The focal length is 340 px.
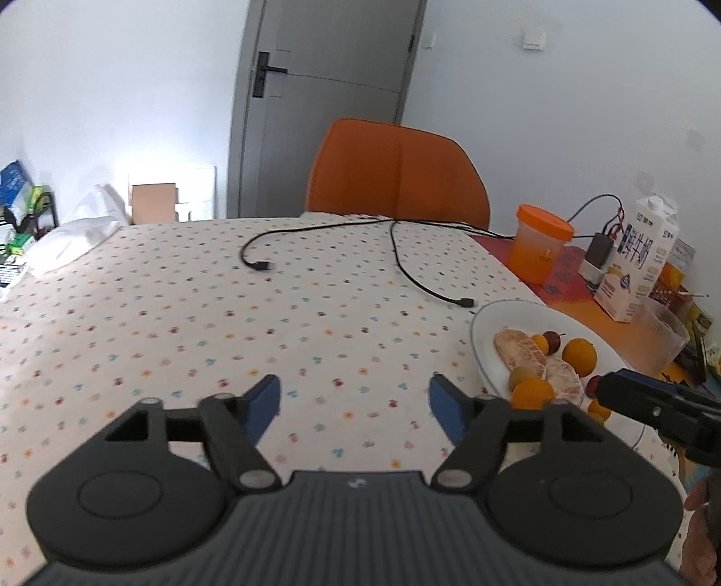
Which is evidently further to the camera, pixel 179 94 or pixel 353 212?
pixel 179 94

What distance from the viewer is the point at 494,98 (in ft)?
3.396

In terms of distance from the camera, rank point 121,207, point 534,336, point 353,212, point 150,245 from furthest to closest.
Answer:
point 121,207 → point 353,212 → point 150,245 → point 534,336

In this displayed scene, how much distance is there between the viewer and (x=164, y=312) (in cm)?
28.6

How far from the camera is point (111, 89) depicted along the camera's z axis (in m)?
1.016

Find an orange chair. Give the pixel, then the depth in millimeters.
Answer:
[396, 171], 775 millimeters

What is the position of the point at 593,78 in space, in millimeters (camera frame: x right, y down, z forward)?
(698, -657, 635)

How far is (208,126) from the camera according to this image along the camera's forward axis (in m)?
1.343

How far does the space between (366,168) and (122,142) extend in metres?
1.339

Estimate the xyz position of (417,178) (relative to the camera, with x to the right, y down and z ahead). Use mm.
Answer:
(151, -307, 795)

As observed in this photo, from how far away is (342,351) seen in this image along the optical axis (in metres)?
0.292

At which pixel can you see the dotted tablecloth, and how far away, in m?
(225, 316), 0.299 m

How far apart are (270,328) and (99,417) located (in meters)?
0.171

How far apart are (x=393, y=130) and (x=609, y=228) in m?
0.560

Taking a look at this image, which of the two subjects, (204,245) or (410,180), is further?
(410,180)

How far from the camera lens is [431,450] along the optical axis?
220 mm

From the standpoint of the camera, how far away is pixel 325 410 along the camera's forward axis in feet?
0.775

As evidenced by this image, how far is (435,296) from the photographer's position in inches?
15.29

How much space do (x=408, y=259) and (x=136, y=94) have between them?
5.160 feet
